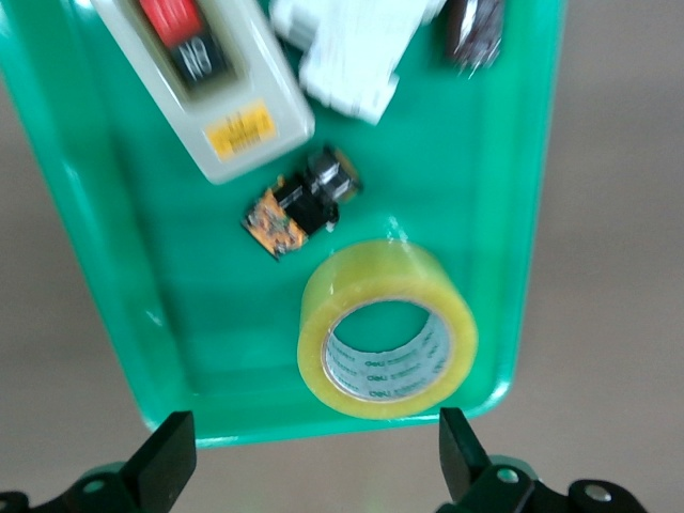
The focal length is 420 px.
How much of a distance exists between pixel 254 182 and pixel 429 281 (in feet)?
0.385

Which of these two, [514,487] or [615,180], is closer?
[514,487]

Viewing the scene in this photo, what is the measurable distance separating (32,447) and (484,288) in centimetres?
37.5

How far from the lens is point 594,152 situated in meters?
0.253

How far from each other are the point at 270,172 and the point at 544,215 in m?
0.178

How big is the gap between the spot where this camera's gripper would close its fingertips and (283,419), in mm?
161

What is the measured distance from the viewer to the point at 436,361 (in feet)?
0.903

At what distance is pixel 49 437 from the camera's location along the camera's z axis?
12.94 inches

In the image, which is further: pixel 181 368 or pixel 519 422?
pixel 519 422

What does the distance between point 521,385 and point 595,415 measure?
0.086m

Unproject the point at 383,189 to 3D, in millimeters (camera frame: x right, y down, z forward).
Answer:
(23, -44, 254)

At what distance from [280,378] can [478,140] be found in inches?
8.63

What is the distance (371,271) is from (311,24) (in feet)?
0.420

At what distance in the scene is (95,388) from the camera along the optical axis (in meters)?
0.309

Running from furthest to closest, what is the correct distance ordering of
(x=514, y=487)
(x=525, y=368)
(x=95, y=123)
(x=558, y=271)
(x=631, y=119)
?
(x=525, y=368) → (x=558, y=271) → (x=631, y=119) → (x=95, y=123) → (x=514, y=487)

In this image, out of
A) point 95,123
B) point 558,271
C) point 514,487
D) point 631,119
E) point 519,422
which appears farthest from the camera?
point 519,422

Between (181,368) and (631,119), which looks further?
(181,368)

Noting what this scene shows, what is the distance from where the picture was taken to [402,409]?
27.8 centimetres

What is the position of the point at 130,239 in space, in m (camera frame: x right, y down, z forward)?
(-0.130, -0.013, 0.249)

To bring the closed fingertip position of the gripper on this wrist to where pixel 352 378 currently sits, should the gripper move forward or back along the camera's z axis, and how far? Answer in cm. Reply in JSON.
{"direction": "forward", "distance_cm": 11.9}

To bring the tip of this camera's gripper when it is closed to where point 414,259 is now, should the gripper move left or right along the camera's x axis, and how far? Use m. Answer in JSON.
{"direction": "right", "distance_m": 0.053}

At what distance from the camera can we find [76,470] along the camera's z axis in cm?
34.8

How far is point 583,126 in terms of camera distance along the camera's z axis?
24.5 cm

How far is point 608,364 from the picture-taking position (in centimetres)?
33.6

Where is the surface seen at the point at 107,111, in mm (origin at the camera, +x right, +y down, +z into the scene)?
(-128, -80, 221)

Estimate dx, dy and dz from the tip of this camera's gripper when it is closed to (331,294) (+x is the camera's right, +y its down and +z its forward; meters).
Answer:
(0.003, -0.043, 0.073)

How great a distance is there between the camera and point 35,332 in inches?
11.16
